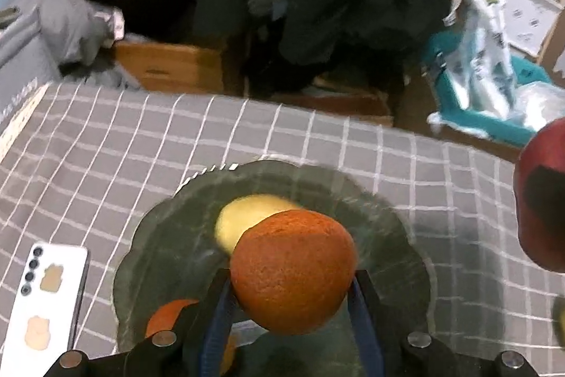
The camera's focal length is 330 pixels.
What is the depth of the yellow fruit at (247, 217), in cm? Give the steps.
Real size ≈ 6.3 cm
Edge pixels: (215, 239), (278, 196)
Size in the image = √((278 - 215)² + (239 - 196)²) = 76 px
Distance = focal length · real size / size in the image = 330 · 6.3 / 76 = 27.4 cm
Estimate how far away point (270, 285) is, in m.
0.10
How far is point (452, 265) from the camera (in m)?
0.27
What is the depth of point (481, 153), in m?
0.36
